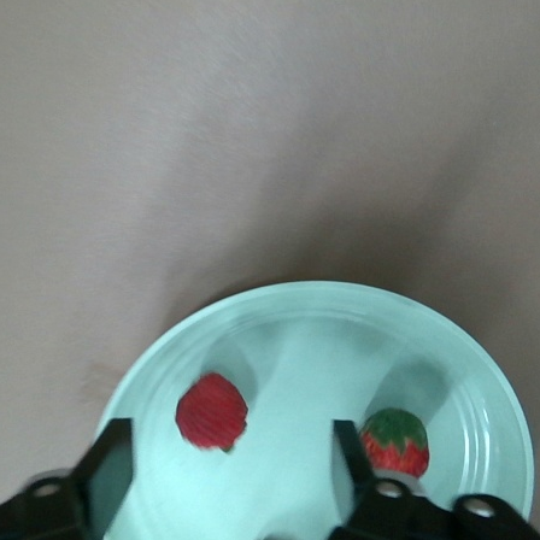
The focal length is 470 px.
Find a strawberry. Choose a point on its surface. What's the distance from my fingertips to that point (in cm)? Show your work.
Where the fingertips would meet: at (232, 439), depth ≈ 16.4 cm
Strawberry: at (211, 414), depth ≈ 19.9 cm
Ahead = object depth − fingertip depth = 19.9 − 16.4 = 3.5 cm
Right of the fingertips ≈ -1.1 cm
Down from the fingertips ≈ 0.2 cm
Distance = √(ahead² + right² + down²) = √(3.5² + (-1.1)² + 0.2²) = 3.7 cm
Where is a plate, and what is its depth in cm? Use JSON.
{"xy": [315, 353], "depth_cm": 21.7}
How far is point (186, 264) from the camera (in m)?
0.21
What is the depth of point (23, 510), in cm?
10.4
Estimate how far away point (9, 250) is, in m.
0.21
